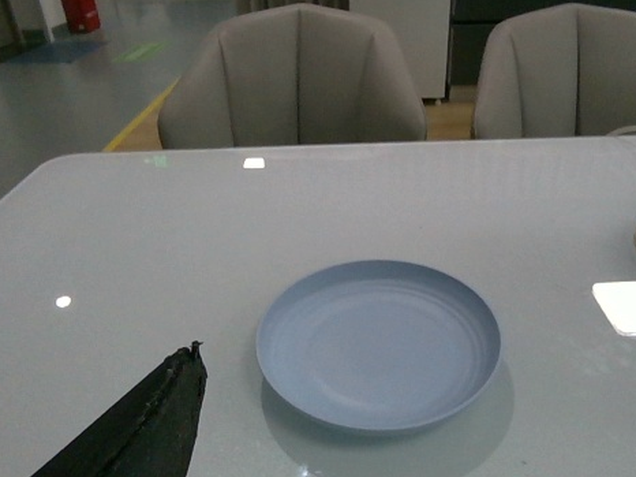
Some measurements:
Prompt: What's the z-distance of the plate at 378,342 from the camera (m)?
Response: Looks like 0.470 m.

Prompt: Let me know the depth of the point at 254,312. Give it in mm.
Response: About 519 mm.

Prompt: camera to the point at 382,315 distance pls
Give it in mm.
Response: 502 mm or so.

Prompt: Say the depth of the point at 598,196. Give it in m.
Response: Estimated at 0.674 m.

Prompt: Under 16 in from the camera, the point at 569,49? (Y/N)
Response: N.

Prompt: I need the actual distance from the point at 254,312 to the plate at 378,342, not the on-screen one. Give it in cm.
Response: I'd say 12.3 cm.

